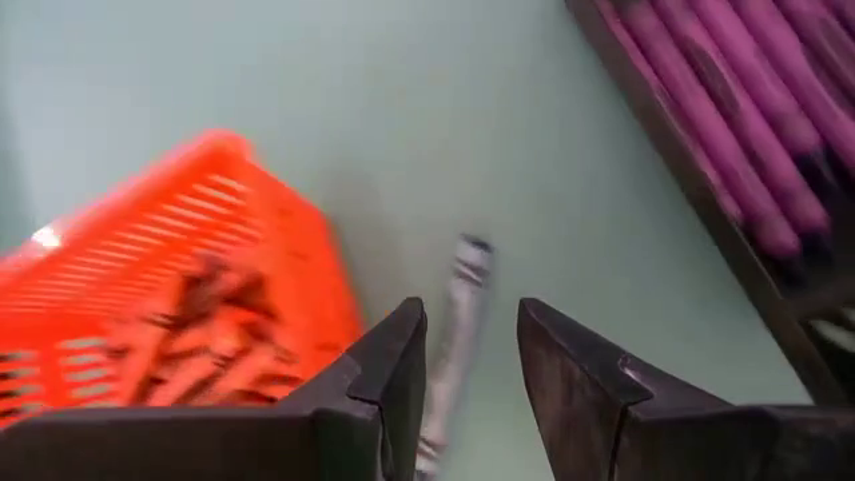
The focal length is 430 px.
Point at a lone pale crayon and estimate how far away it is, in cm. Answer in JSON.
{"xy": [460, 289], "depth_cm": 16.7}
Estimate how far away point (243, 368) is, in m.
0.179
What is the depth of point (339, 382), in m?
0.065
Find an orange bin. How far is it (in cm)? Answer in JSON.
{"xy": [159, 267], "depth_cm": 18.7}
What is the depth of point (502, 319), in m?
0.160
